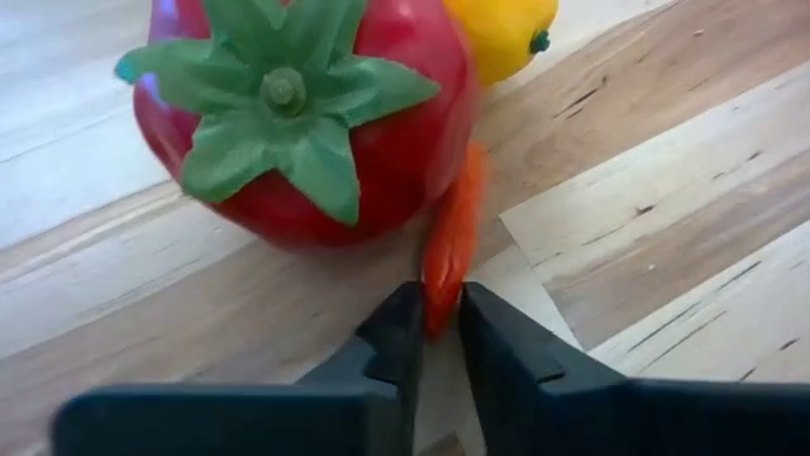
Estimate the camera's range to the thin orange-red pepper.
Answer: 10.7 cm
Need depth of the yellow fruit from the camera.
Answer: 9.9 cm
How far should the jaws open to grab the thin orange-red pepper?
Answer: 1.3 cm
